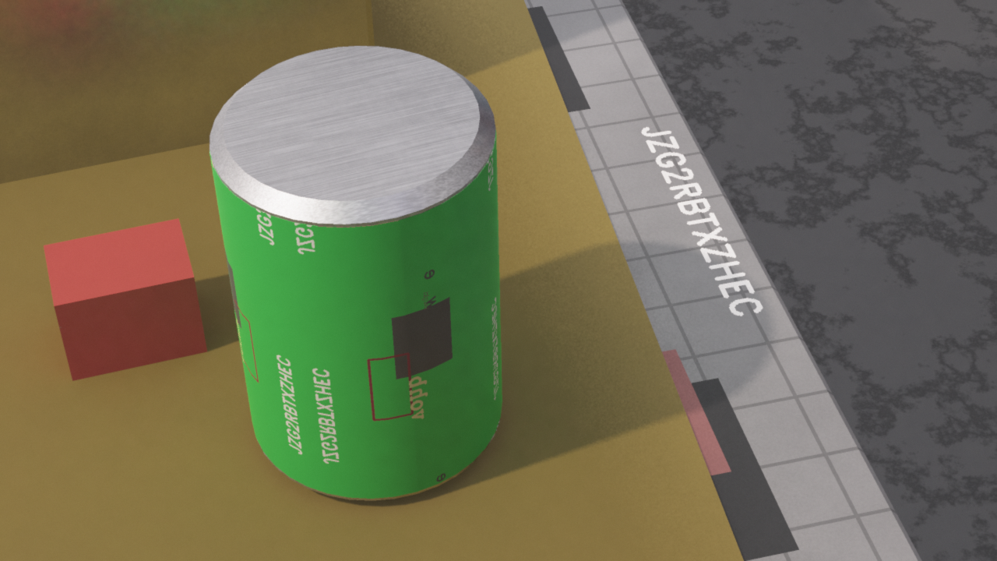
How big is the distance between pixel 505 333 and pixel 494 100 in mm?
122

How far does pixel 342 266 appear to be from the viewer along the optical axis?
445 millimetres

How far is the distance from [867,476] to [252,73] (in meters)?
0.25

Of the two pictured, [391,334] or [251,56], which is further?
[251,56]

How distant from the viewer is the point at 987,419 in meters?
1.37

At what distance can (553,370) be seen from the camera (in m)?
0.55

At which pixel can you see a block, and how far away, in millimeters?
(125, 298), 533 millimeters

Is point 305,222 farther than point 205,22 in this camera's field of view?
No

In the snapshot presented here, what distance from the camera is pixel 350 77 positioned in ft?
1.56

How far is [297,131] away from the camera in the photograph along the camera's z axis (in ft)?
1.50

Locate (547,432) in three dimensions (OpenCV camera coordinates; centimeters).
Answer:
(1.4, 4.5, 52.8)

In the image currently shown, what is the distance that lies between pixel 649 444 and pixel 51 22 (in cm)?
24.0

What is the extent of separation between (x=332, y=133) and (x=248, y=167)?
24 millimetres

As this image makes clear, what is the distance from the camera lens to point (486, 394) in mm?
504

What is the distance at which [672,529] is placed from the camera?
50.0cm

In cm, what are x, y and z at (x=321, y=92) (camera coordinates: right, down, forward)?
(-4.6, -4.9, 47.0)

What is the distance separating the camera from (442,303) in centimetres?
46.4
